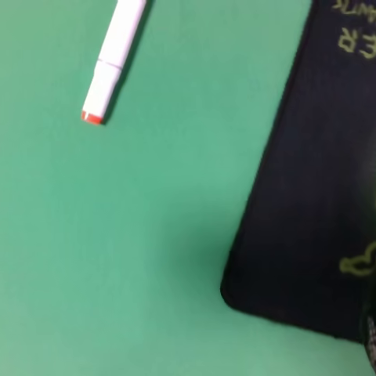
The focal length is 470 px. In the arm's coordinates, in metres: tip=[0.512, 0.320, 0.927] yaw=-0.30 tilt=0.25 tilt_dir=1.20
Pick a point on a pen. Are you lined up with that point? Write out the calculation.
Pen: pixel (114, 59)
Spot straight below the gripper: (146, 192)
Offset right in the picture ≈ -0.018 m
Offset up in the picture ≈ 0.082 m
Picture right, in the arm's axes = (cos(yaw), sin(yaw)) = (cos(-0.30), sin(-0.30)) = (0.955, -0.296)
Picture up, in the arm's axes = (-sin(yaw), cos(yaw)) = (0.296, 0.955)
Move = offset right * picture right + offset up * picture up = -0.018 * (0.955, -0.296) + 0.082 * (0.296, 0.955) = (0.007, 0.084) m
Target = tip + move = (0.512, 0.320) + (0.007, 0.084) = (0.519, 0.404) m
Distance to move = sqrt(0.007^2 + 0.084^2) = 0.084 m
Lined up (within 0.02 m)? 0.084 >= 0.02, so no
